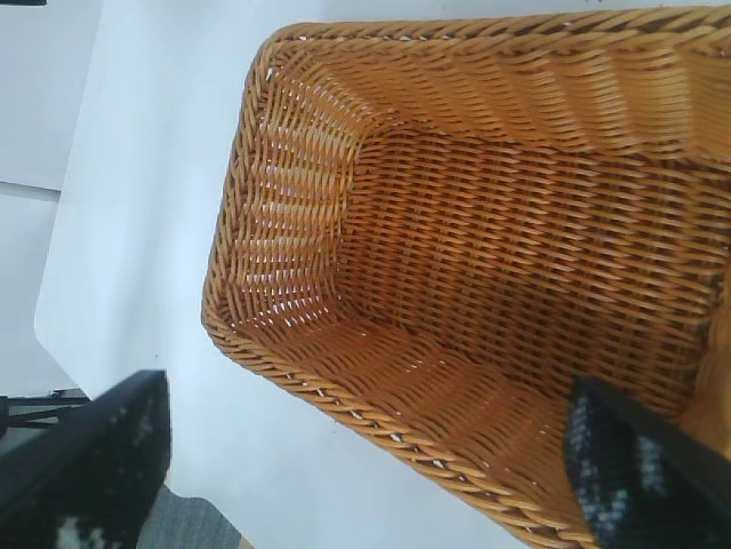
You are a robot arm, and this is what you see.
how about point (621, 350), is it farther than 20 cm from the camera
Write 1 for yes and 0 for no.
1

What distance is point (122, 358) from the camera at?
Looks like 54.7 cm.

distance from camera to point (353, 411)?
Maybe 24.9 cm.

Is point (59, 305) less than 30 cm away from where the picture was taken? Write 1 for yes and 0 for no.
0

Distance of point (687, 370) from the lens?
It's roughly 25.1 cm from the lens.

